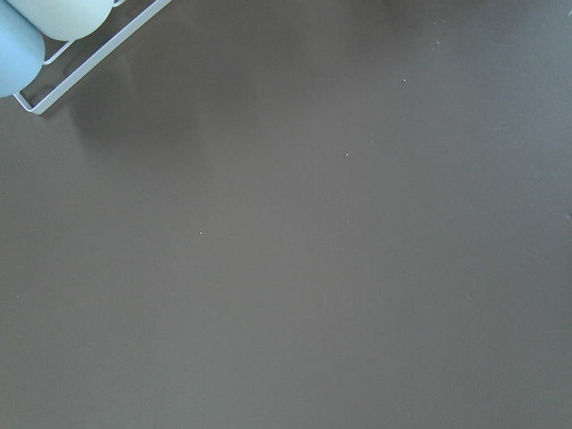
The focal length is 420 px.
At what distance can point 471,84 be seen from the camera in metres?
0.404

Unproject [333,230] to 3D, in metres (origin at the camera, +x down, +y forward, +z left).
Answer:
(0.013, 0.408, -0.046)

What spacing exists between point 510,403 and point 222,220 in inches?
13.20

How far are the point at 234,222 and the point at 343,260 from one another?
0.372 ft

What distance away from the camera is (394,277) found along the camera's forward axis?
407 mm

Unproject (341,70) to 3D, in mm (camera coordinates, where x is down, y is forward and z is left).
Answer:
(-144, 407, -54)

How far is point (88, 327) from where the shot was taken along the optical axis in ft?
1.357

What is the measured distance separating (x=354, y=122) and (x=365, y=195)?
72 millimetres

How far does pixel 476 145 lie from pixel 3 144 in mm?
469

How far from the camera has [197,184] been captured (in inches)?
16.16

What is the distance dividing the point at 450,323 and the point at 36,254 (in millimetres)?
415

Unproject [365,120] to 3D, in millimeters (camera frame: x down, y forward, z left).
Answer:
(-95, 407, -77)

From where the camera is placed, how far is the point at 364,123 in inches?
16.02

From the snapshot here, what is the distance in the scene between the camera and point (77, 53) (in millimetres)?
409

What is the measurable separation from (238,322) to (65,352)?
0.176 m

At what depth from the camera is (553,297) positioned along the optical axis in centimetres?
40.4

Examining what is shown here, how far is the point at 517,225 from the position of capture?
404mm

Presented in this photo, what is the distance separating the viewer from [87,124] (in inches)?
16.23
